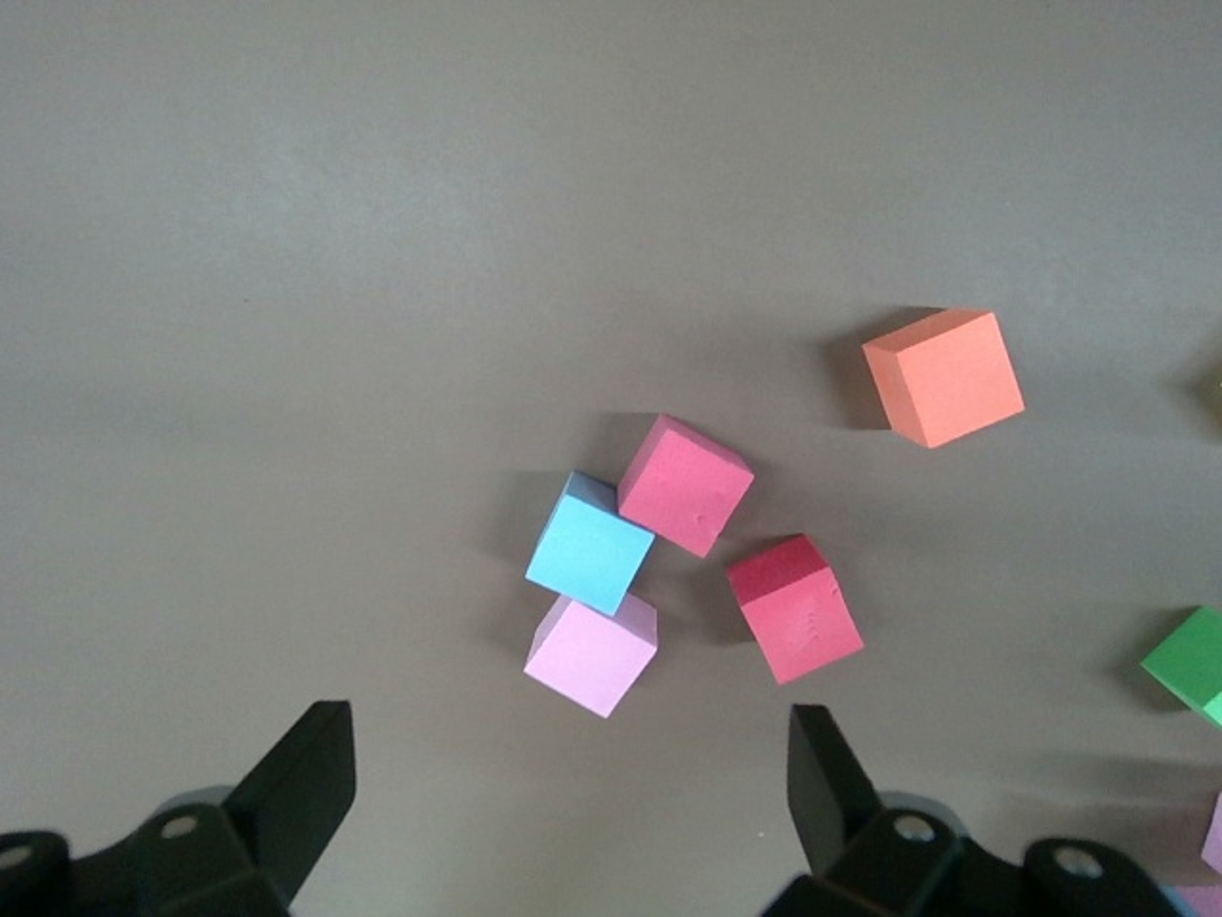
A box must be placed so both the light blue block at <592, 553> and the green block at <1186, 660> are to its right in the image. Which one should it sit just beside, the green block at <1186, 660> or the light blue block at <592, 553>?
The light blue block

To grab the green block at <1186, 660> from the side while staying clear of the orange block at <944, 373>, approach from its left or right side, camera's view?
Right

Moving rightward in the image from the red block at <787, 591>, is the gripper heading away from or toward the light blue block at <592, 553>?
Away from

